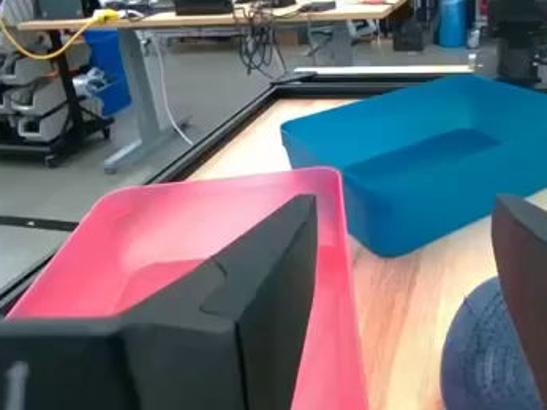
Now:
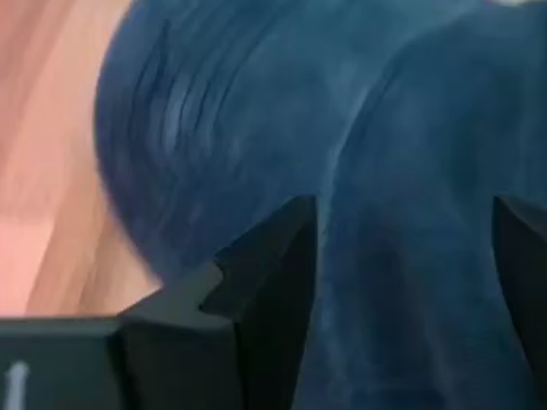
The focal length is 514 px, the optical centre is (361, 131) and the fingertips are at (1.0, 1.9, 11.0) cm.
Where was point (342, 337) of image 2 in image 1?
out of view
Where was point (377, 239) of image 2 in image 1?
out of view
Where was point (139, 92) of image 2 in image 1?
[468, 355]
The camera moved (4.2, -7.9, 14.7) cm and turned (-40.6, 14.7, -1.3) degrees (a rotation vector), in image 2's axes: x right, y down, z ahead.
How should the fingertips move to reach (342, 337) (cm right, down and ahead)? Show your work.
Same point in image 1: out of view, so can't triangulate
Estimated depth ≈ 12.6 cm
Right of the camera = (x − centre x) × depth ÷ focal length = (342 − 361) × 12.6 ÷ 514 = -0.5 cm
Down from the camera = (y − centre y) × depth ÷ focal length = (337 − 131) × 12.6 ÷ 514 = 5.0 cm
From the fingertips = (right, down, depth) − fingertips = (-0.5, 5.0, 12.6) − (1.0, 1.9, 11.0) = (-1.5, 3.1, 1.6) cm
Is that point where the fingertips would close? no
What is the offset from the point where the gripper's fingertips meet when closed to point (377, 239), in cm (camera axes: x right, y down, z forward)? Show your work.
Same point in image 1: out of view, so can't triangulate
Estimated depth ≈ 12.7 cm
Right of the camera = (x − centre x) × depth ÷ focal length = (377 − 361) × 12.7 ÷ 514 = 0.4 cm
Down from the camera = (y − centre y) × depth ÷ focal length = (239 − 131) × 12.7 ÷ 514 = 2.7 cm
From the fingertips = (right, down, depth) − fingertips = (0.4, 2.7, 12.7) − (1.0, 1.9, 11.0) = (-0.6, 0.8, 1.7) cm
Is that point where the fingertips would close? maybe
